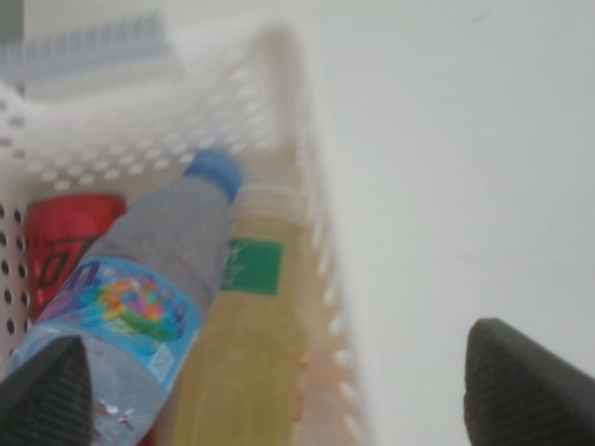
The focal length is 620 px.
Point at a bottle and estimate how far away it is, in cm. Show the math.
Pixel: (137, 292)
Endpoints: (87, 251), (197, 331)
Size in pixels = sqrt((197 - 87)^2 + (331 - 251)^2) = 136 px
Real size ≈ 6.0 cm
Depth = focal length * real size / size in pixels = 620 * 6.0 / 136 = 27.4 cm
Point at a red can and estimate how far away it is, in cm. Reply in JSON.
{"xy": [70, 218], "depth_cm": 33.1}
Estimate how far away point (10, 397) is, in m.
0.090
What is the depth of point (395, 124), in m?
0.376
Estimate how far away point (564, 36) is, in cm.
37.5
